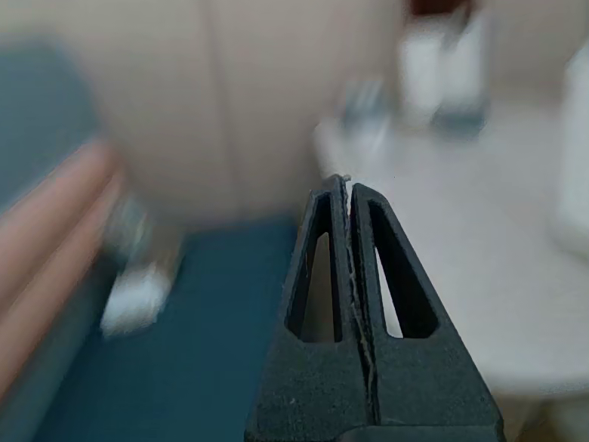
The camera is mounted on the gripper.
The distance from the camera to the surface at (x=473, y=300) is 58.5 centimetres.
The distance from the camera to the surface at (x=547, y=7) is 150.4 centimetres.
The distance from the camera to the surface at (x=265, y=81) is 153.3 centimetres.
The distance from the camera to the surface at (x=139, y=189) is 163.2 centimetres.
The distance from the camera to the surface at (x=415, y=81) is 135.1 centimetres.
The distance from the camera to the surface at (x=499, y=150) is 107.8 centimetres.
